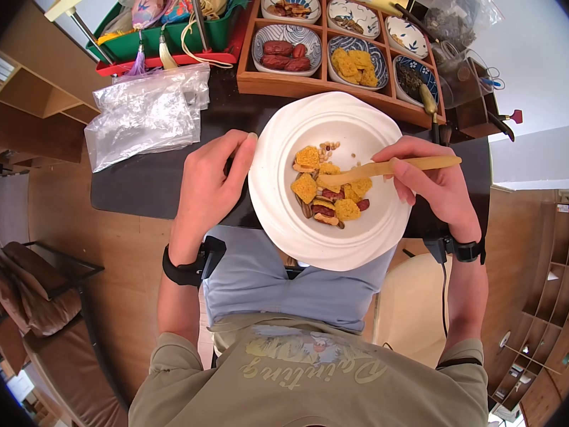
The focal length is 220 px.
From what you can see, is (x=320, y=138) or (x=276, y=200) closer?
(x=276, y=200)

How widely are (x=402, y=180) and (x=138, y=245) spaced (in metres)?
1.17

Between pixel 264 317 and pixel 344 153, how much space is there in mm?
345

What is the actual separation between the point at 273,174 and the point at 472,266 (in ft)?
1.00

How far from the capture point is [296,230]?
0.818 ft

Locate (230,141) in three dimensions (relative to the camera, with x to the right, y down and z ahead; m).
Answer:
(-0.056, -0.074, 0.213)

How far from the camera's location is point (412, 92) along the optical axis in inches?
10.29

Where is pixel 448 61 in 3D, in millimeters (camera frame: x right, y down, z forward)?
(339, -314, 272)

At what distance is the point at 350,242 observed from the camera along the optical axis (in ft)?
0.84

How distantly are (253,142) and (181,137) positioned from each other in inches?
4.46

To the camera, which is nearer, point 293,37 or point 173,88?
point 173,88

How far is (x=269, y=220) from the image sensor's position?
0.25 meters

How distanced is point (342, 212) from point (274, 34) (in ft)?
0.90

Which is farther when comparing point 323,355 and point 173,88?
point 323,355

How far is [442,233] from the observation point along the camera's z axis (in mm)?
249

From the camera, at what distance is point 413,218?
0.28m

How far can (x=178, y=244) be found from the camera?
243 mm

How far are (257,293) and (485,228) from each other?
558mm

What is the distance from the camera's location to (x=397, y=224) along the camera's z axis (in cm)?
26.1

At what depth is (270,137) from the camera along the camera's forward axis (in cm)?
23.8

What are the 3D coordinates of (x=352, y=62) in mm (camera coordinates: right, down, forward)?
(97, -216, 249)
